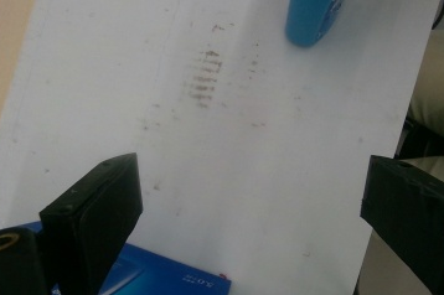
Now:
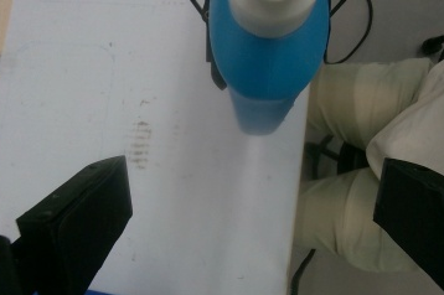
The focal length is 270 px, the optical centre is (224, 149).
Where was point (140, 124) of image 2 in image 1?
[209, 54]
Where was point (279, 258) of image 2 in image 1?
[359, 238]
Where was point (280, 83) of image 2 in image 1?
moved
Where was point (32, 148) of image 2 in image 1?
[73, 65]
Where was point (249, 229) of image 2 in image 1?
[327, 199]
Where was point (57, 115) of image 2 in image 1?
[108, 31]
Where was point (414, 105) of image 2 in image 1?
out of view
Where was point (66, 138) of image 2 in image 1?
[115, 59]
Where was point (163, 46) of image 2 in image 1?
out of view
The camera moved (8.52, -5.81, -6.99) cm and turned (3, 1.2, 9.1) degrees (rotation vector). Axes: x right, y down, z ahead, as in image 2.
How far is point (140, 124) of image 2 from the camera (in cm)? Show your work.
Match in image 1: (209, 54)
Lens distortion: small
Without the rotation = (209, 54) rotated by (-3, -1.2, -9.1) degrees = (190, 73)
Disparity in y = 73 - 124 = -51 px
Pixels from centre = 73 - 149 = -76 px
Depth = (focal length * move down - pixels from centre * move ahead) / disparity = (270 * (-5.81) - (-76) * (-6.99)) / (-51) = (-1568.7 - 531.24) / (-51) = -2099.94 / (-51) = 41.2 cm
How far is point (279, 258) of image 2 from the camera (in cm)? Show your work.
Match in image 1: (359, 238)
Lens distortion: small
Without the rotation = (359, 238) rotated by (-3, -1.2, -9.1) degrees = (368, 230)
Disparity in x = 368 - 279 = 89 px
Pixels from centre = 368 - 224 = 144 px
Depth = (focal length * move right - pixels from centre * move ahead) / disparity = (270 * 8.52 - 144 * (-6.99)) / 89 = (2300.4 - (-1006.56)) / 89 = 3306.96 / 89 = 37.2 cm
